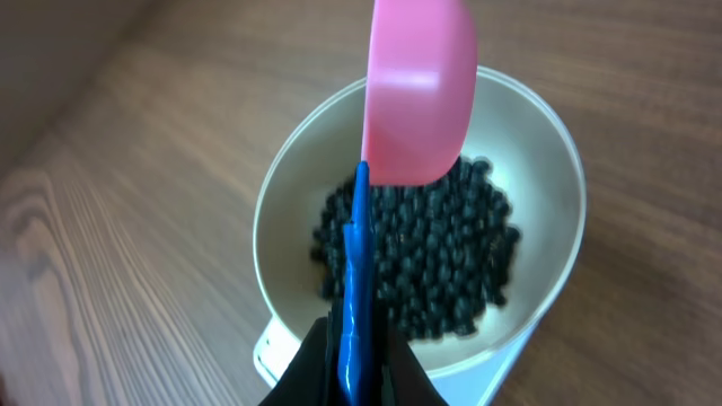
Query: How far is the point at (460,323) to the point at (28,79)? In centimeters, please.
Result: Roughly 83.3 centimeters.
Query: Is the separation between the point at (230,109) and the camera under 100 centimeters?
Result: Yes.
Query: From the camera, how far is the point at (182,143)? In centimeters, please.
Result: Maybe 46.6 centimeters.
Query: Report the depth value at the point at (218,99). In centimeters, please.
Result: Somewhere near 47.2 centimeters.
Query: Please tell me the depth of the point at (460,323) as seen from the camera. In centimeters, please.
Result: It's about 19.8 centimeters away.
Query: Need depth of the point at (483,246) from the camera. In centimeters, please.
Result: I'd say 20.7 centimeters.
